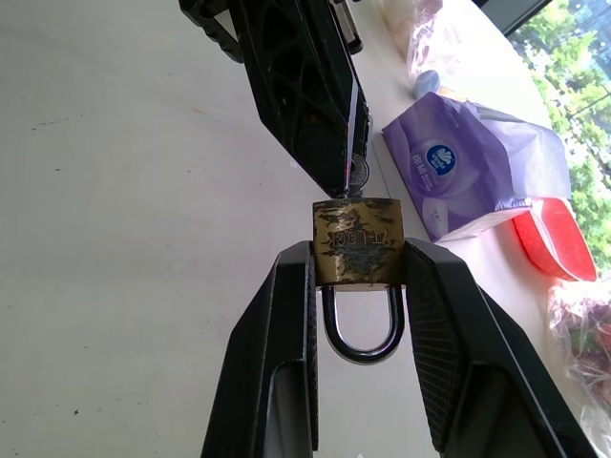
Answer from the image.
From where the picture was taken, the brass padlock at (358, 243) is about 9.8 centimetres away.
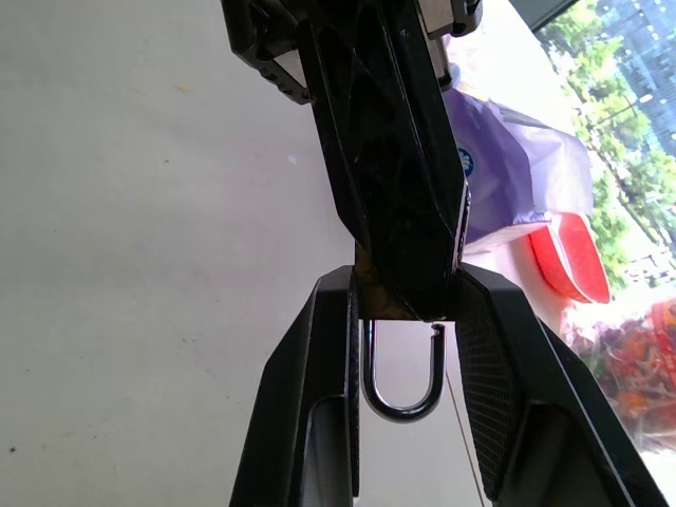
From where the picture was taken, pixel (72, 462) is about 12.6 centimetres away.
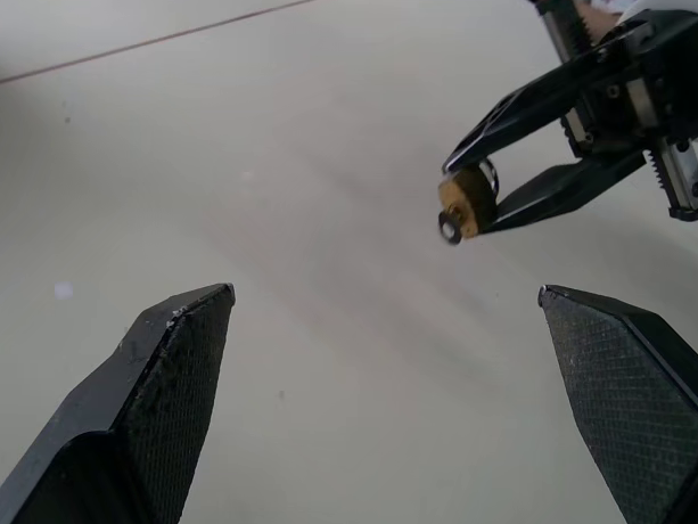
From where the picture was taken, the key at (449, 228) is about 16.8 centimetres away.
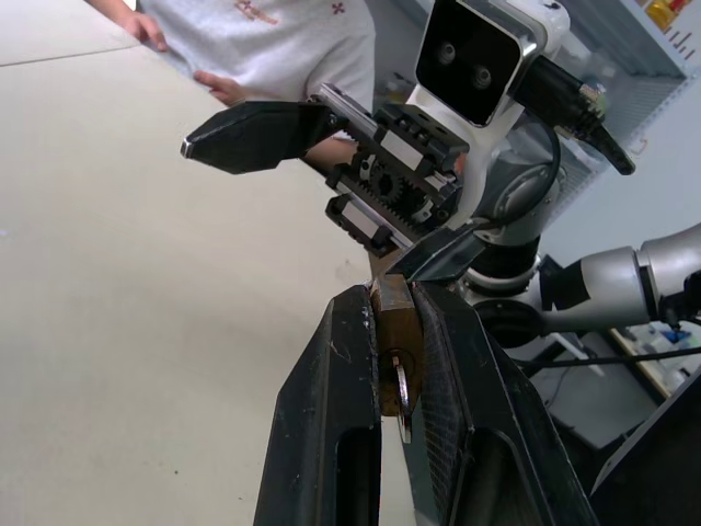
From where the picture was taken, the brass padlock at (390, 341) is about 8.8 centimetres away.
